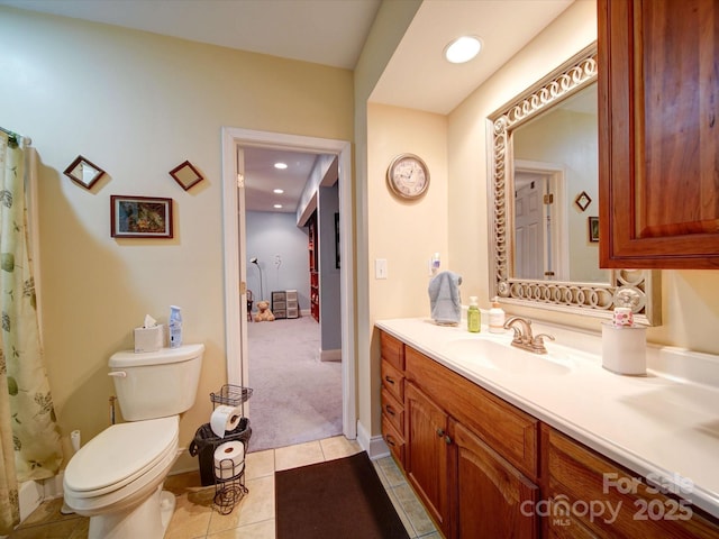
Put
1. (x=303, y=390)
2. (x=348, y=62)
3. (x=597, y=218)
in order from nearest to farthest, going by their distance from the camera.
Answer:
(x=597, y=218)
(x=348, y=62)
(x=303, y=390)

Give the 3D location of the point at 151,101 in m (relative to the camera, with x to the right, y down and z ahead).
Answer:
(-1.23, -0.99, 1.64)

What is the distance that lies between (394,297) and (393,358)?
1.31 feet

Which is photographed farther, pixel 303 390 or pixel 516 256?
pixel 303 390

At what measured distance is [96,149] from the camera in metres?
1.56

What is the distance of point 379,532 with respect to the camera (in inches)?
49.4

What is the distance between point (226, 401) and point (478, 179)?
2.01 m

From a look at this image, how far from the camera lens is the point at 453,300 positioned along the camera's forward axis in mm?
1547

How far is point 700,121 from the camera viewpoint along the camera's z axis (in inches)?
21.1

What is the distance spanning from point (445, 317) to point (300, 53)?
6.25 ft

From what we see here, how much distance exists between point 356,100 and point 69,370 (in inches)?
93.9

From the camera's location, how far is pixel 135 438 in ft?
4.12

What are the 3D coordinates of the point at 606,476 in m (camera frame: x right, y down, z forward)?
(0.47, 0.40, 0.53)

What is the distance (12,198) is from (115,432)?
122 cm

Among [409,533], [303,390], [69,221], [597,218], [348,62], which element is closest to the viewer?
[597,218]

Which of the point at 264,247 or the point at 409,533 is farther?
the point at 264,247

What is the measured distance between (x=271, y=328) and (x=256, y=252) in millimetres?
2165

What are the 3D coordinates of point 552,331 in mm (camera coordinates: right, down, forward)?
(818, 265, 1178)

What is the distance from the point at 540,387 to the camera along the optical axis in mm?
761

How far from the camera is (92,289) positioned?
1568 mm

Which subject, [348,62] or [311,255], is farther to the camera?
[311,255]

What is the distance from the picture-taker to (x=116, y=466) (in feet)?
3.55

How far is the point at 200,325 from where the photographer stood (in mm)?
1719
